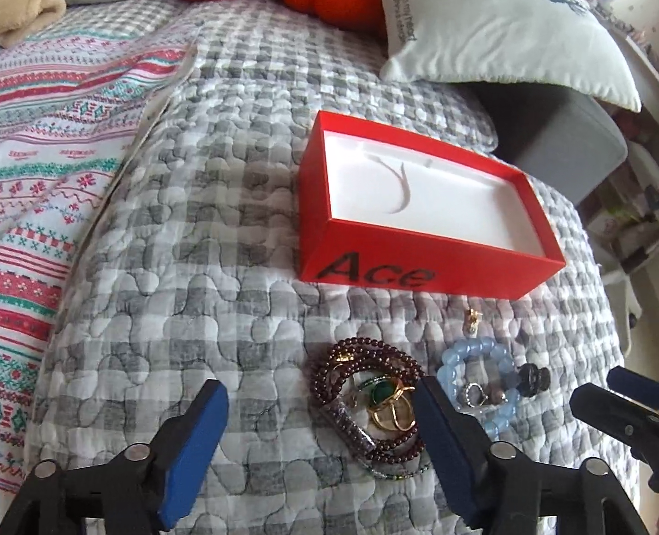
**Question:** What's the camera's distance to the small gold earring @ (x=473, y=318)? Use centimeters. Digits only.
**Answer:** 22.1

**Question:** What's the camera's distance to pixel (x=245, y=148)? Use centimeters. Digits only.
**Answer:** 24.3

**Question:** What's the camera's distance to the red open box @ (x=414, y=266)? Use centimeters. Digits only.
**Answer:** 19.3

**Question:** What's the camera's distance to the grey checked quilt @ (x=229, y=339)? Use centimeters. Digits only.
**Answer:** 16.6

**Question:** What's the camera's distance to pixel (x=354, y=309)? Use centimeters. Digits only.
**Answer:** 20.0

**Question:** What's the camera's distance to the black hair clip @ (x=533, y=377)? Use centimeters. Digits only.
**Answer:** 19.0

